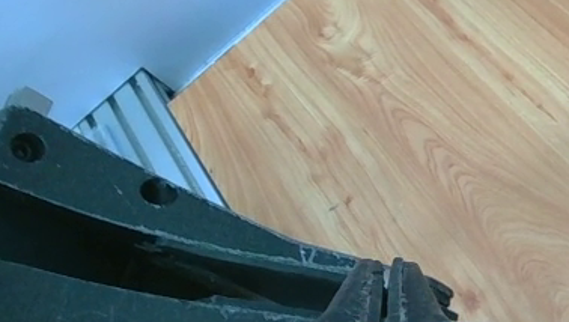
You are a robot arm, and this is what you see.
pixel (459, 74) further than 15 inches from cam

Yes

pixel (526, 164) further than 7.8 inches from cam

Yes

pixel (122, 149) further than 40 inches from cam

No

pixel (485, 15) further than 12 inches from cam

Yes

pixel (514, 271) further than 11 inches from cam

Yes

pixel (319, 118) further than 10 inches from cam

Yes

